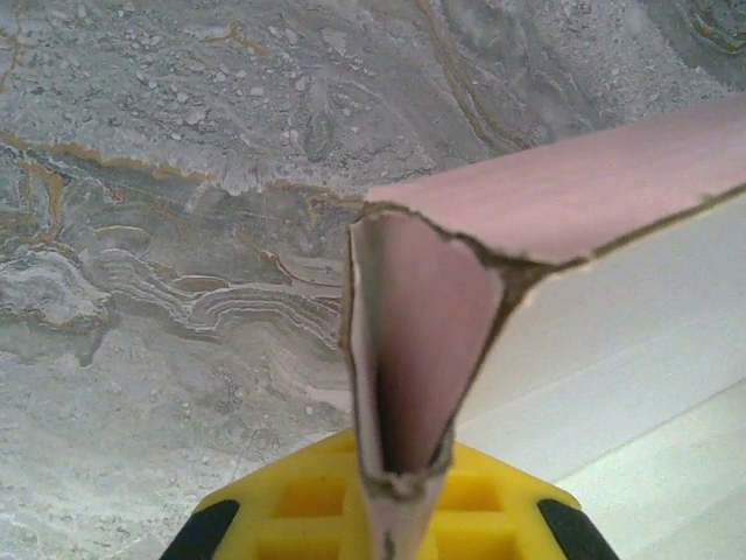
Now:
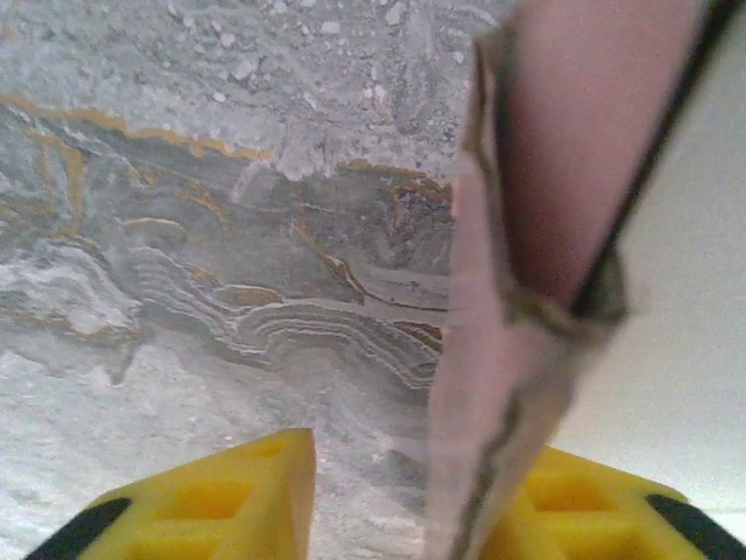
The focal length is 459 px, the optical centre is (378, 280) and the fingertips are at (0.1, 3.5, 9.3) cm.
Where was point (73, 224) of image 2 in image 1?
[52, 232]
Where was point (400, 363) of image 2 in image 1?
[322, 329]
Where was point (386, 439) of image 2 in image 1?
[315, 392]
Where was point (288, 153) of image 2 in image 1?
[229, 176]
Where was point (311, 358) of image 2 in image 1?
[253, 331]
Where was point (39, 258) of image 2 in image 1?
[18, 261]
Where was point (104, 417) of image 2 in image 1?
[72, 397]
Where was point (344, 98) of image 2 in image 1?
[269, 138]
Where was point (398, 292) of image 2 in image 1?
[316, 274]
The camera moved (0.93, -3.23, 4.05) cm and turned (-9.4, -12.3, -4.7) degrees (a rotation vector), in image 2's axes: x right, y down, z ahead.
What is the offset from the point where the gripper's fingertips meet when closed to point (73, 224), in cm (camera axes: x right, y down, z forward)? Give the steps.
Match in image 1: (52, 232)
Lens distortion: small
Corrected for the turn = (52, 232) rotated by (9.4, 12.3, 4.7) degrees = (182, 143)
Shift in x = 182 − 73 = 109 px
Pixels from centre = 182 − 378 = -196 px
Depth = (focal length × move right − pixels from centre × move ahead) ÷ shift = (459 × 0.93 − (-196) × 4.05) ÷ 109 = (426.87 − (-793.8)) ÷ 109 = 1220.67 ÷ 109 = 11.2 cm
Right of the camera = (x − centre x) × depth ÷ focal length = (73 − 378) × 11.2 ÷ 459 = -7.4 cm
Down from the camera = (y − centre y) × depth ÷ focal length = (224 − 280) × 11.2 ÷ 459 = -1.4 cm
From the fingertips = (right, down, depth) − fingertips = (-7.4, -1.4, 11.2) − (0.1, 3.5, 9.3) = (-7.5, -4.9, 1.9) cm
Between the fingers? no
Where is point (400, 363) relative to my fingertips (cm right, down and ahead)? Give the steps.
Match in image 1: (322, 329)
Lens distortion: small
Corrected for the turn = (322, 329) rotated by (9.4, 12.3, 4.7) degrees = (420, 253)
Shift in y = 253 − 363 = -110 px
Pixels from centre = 253 − 280 = -27 px
Depth = (focal length × move down − pixels from centre × move ahead) ÷ shift = (459 × (-3.23) − (-27) × 4.05) ÷ (-110) = (-1482.57 − (-109.35)) ÷ (-110) = -1373.22 ÷ (-110) = 12.5 cm
Right of the camera = (x − centre x) × depth ÷ focal length = (400 − 378) × 12.5 ÷ 459 = 0.6 cm
Down from the camera = (y − centre y) × depth ÷ focal length = (363 − 280) × 12.5 ÷ 459 = 2.3 cm
From the fingertips = (right, down, depth) − fingertips = (0.6, 2.3, 12.5) − (0.1, 3.5, 9.3) = (0.5, -1.2, 3.2) cm
Between the fingers? no
